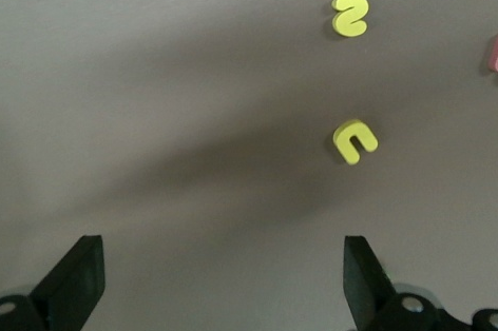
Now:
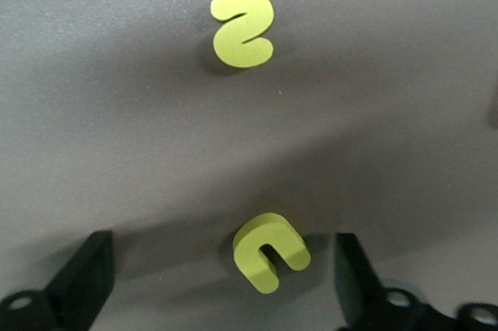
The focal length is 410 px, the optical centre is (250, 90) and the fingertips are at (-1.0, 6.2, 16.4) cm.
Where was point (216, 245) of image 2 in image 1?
[325, 136]
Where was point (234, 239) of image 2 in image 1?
[335, 132]
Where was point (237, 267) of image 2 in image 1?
[337, 147]
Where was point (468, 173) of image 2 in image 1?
[466, 101]
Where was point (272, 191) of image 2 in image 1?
[357, 106]
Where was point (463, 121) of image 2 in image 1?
[465, 71]
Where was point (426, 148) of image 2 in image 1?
[444, 86]
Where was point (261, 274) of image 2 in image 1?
[350, 152]
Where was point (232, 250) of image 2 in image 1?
[334, 138]
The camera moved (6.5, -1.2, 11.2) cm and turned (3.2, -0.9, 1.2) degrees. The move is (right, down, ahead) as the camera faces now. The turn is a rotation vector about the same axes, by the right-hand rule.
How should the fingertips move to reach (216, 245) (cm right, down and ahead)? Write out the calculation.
Match in image 1: (325, 136)
Lens distortion: small
With the camera's turn undone = (325, 136) rotated by (-3.2, 0.9, -1.2) degrees = (333, 158)
Disparity in x = 333 - 216 = 117 px
Pixels from centre = 333 - 250 = 83 px
Depth = (focal length * move right - pixels from centre * move ahead) / disparity = (410 * 6.5 - 83 * 11.2) / 117 = (2665 - 929.6) / 117 = 1735.4 / 117 = 14.8 cm
Right of the camera = (x - centre x) * depth / focal length = (216 - 250) * 14.8 / 410 = -1.2 cm
Down from the camera = (y - centre y) * depth / focal length = (245 - 90) * 14.8 / 410 = 5.6 cm
Offset = (right, down, depth) - fingertips = (-1.2, 5.6, 14.8) - (-1.0, 6.2, 16.4) = (-0.2, -0.6, -1.6) cm
Is that point where the fingertips would close? yes
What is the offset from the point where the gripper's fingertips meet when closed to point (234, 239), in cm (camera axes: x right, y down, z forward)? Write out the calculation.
Match in image 1: (335, 132)
Lens distortion: small
With the camera's turn undone = (335, 132) rotated by (-3.2, 0.9, -1.2) degrees = (343, 154)
Disparity in x = 343 - 234 = 109 px
Pixels from centre = 343 - 250 = 93 px
Depth = (focal length * move right - pixels from centre * move ahead) / disparity = (410 * 6.5 - 93 * 11.2) / 109 = (2665 - 1041.6) / 109 = 1623.4 / 109 = 14.9 cm
Right of the camera = (x - centre x) * depth / focal length = (234 - 250) * 14.9 / 410 = -0.6 cm
Down from the camera = (y - centre y) * depth / focal length = (239 - 90) * 14.9 / 410 = 5.4 cm
Offset = (right, down, depth) - fingertips = (-0.6, 5.4, 14.9) - (-1.0, 6.2, 16.4) = (0.4, -0.8, -1.5) cm
Is that point where the fingertips would close? yes
